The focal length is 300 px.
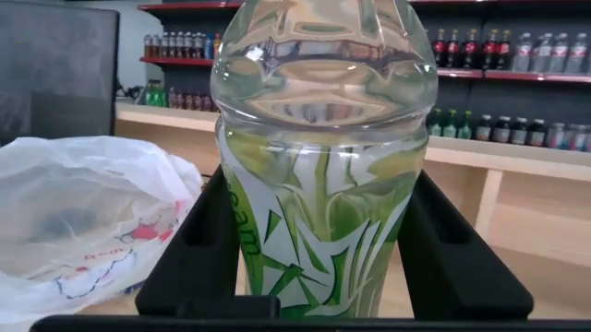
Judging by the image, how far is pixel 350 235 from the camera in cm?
8.3

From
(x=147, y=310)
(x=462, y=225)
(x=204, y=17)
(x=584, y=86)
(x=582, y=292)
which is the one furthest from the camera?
(x=204, y=17)

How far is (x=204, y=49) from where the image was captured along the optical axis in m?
1.898

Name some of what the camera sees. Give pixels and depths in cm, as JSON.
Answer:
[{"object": "bottle", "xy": [323, 175], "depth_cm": 7.5}, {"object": "bag", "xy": [83, 221], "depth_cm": 49.4}]

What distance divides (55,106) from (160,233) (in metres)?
0.399

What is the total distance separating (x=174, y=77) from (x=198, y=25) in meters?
0.402

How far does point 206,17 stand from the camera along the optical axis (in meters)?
2.035

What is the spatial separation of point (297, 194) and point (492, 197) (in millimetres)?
432

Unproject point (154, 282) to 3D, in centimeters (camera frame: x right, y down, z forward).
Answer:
(-3.1, 2.6, 6.7)

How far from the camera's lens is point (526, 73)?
4.734ft

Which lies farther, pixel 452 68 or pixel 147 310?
pixel 452 68

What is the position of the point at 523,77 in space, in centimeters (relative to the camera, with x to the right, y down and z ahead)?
(111.7, -43.4, 144.3)

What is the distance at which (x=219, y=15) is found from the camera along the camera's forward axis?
2.001m

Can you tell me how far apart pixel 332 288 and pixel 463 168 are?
484 mm

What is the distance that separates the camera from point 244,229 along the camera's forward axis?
0.285 ft

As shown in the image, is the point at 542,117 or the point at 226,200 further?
the point at 542,117

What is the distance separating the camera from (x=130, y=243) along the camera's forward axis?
0.471m

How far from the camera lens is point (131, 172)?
0.501 m
